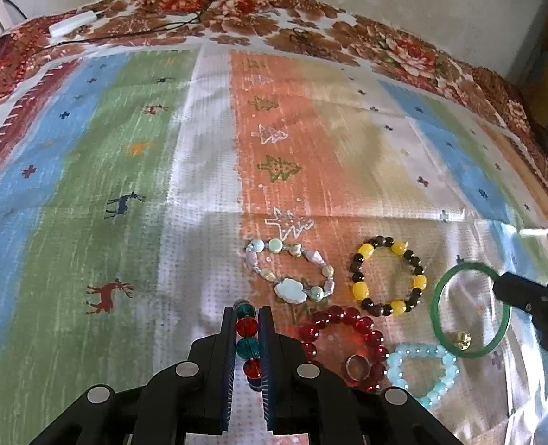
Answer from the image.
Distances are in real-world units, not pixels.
How far off is pixel (175, 325) from pixel (378, 77)?
Approximately 65.0 cm

What is the distance between the camera and pixel (175, 325)?
Approximately 16.8 cm

Which object has the greater depth, pixel (348, 59) or pixel (351, 297)?
Pixel (348, 59)

What is the Euclidean distance between pixel (107, 266) and pixel (245, 287)?
Approximately 10.5 cm

Estimate how far from the lens pixel (231, 7) is.
Approximately 63.2 cm

Which of pixel (245, 287) and pixel (378, 77) is the camera farther from?
Pixel (378, 77)

